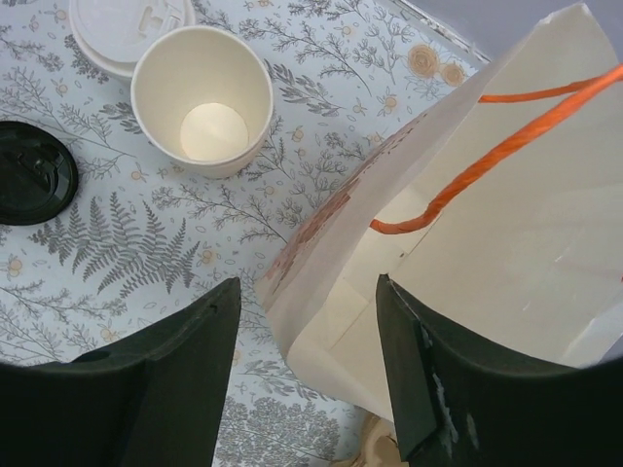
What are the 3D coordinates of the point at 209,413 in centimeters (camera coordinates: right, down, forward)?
(-2.8, 4.8, 10.4)

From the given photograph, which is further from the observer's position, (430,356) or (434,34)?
(434,34)

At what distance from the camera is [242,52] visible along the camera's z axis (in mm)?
248

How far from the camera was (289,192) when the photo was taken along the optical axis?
0.414 metres

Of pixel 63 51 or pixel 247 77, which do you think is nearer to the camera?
pixel 247 77

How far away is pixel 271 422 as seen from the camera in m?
0.407

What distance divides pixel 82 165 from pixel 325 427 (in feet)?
1.222

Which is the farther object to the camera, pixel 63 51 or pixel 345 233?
pixel 63 51

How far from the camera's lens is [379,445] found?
0.366 m

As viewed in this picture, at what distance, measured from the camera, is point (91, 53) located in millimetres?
273

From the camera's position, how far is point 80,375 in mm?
47

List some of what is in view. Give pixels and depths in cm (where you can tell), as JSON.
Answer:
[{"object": "orange handle", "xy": [507, 146]}, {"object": "upright paper bag", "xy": [487, 243]}, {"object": "takeout coffee", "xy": [127, 29], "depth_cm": 27.2}]

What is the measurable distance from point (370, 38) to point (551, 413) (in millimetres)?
463

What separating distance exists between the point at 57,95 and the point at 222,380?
0.381 m

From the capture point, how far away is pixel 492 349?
81mm

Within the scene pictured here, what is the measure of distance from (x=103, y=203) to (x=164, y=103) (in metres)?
0.155

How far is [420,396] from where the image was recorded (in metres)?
0.087

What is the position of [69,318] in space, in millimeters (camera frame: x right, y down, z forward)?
(-237, 79, 370)
